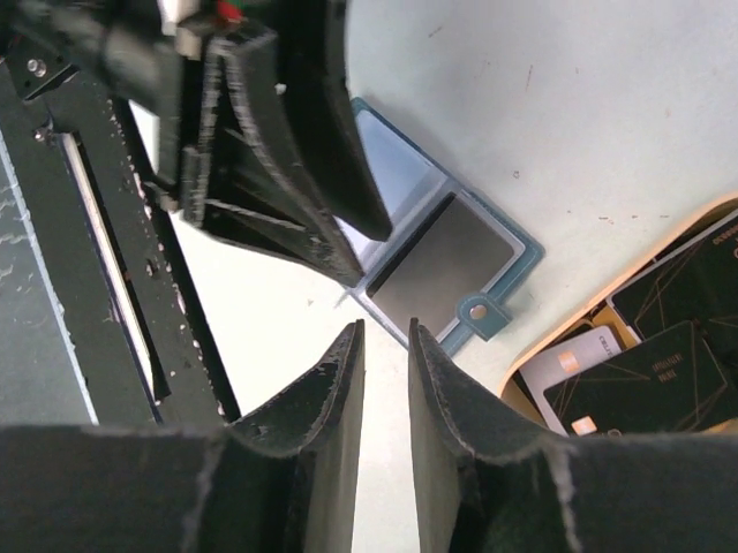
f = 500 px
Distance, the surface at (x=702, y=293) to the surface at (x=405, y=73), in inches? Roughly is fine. 8 inches
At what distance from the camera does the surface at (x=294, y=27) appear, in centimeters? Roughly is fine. 20 centimeters
